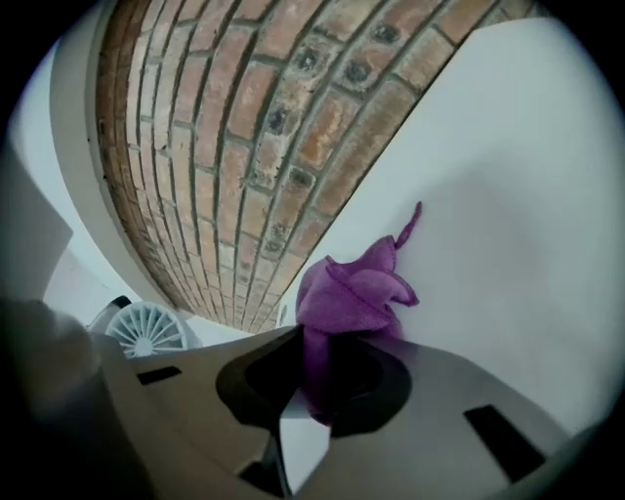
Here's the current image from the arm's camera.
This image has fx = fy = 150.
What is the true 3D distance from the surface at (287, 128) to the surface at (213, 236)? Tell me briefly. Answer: Around 309 mm.
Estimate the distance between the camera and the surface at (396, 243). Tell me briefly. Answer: 130 mm, roughly.
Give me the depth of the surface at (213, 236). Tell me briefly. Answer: It's 334 mm away.
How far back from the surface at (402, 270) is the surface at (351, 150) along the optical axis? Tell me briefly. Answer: The gap is 71 mm.
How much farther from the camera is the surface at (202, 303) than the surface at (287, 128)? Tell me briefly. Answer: The gap is 536 mm.
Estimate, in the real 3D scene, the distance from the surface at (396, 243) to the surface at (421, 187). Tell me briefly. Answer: Approximately 61 mm.
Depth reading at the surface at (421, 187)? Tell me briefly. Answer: It's about 117 mm away.
